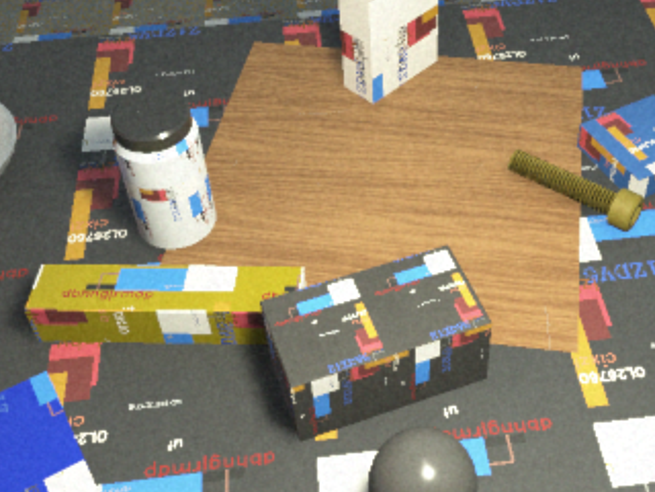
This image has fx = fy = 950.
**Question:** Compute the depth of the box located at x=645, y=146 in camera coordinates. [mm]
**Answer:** 744

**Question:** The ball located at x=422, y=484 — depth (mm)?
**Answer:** 530

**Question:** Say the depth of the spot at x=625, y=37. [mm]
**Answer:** 884

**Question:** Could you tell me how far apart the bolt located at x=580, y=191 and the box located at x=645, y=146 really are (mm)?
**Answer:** 73

